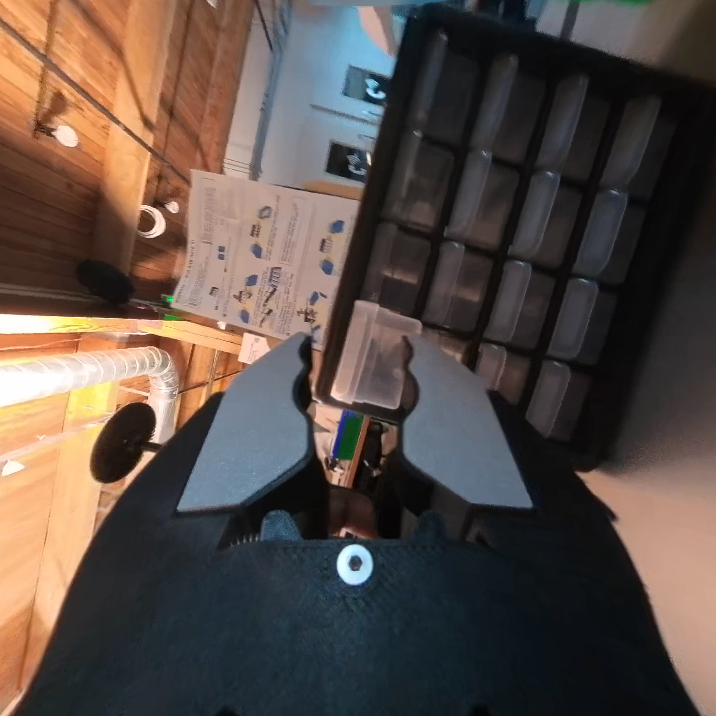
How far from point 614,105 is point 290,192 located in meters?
0.494

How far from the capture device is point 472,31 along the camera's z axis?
0.188 m

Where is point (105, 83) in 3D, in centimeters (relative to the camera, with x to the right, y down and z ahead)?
(-212.7, -231.3, 253.3)

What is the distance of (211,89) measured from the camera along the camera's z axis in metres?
3.812

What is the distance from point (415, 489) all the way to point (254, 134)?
5667 mm

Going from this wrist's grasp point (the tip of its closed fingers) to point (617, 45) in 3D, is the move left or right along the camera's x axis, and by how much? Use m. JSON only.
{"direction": "right", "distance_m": 0.285}

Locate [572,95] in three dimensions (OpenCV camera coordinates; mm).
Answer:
(138, -168, 193)

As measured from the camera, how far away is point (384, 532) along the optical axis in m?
0.250

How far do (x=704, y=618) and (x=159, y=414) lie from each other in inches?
152.24

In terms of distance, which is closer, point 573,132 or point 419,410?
point 419,410

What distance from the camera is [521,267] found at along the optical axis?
204 millimetres

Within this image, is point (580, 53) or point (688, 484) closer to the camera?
point (688, 484)

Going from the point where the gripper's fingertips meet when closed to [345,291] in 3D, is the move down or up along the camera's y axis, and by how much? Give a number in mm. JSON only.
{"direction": "up", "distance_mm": 35}

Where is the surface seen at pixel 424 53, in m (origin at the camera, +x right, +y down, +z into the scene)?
(0.042, -0.193, 0.191)

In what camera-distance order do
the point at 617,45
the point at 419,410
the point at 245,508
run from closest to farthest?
the point at 245,508 < the point at 419,410 < the point at 617,45

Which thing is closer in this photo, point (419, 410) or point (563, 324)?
point (419, 410)

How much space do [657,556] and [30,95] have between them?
11.878 feet

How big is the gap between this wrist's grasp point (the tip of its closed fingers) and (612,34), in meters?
0.506

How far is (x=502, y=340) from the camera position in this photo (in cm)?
20.7

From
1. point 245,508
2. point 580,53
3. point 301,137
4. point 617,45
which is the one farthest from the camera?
point 301,137

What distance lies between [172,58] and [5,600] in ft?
18.308

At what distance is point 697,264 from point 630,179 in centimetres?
6.8

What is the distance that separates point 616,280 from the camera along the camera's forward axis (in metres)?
0.212

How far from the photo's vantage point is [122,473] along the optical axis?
1531 millimetres

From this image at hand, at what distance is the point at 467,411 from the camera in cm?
8.4

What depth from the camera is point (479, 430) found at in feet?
0.259

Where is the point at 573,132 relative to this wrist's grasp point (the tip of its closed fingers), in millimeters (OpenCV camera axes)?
(137, -133, 46)
